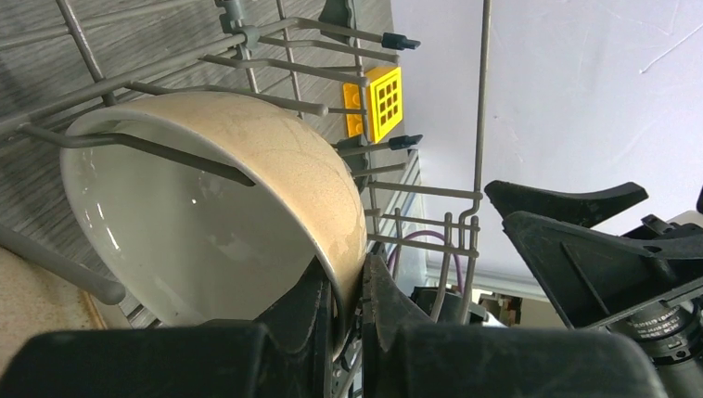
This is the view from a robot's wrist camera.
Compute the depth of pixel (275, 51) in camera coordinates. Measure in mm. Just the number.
308

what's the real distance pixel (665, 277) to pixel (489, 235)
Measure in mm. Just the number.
541

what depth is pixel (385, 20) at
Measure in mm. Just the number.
512

